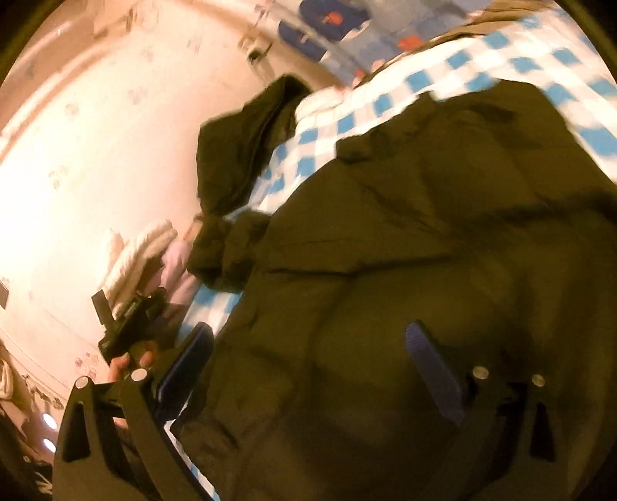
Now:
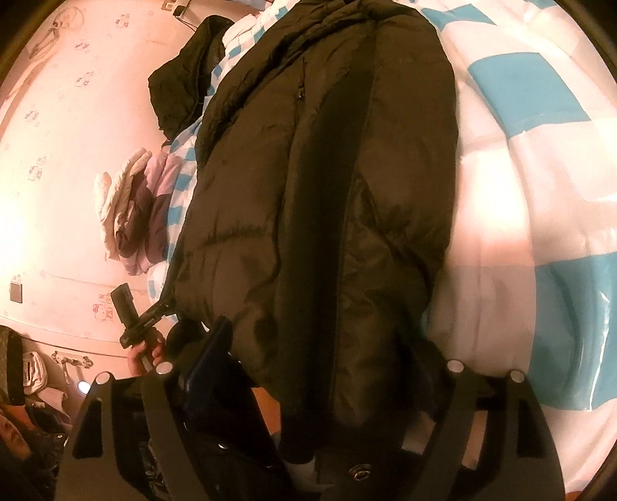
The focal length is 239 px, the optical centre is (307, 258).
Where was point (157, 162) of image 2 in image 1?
[178, 258]
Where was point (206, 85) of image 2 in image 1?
[262, 162]
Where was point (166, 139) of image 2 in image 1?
[200, 211]
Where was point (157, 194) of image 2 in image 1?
[170, 300]
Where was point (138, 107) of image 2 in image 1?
[180, 156]
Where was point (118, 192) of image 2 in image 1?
[124, 277]
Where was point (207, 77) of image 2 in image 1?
[266, 153]
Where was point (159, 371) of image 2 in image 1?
on the gripper
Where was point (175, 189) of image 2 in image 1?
[194, 302]
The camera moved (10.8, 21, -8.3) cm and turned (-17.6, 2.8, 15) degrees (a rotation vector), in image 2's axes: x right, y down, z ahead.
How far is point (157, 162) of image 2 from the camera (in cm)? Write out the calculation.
Same point in image 1: (178, 258)
Lens distortion: too large to triangulate
Estimated depth ~ 55.7 cm
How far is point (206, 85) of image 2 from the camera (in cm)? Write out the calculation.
Same point in image 1: (262, 162)
Lens distortion: too large to triangulate
Estimated depth ~ 69.0 cm
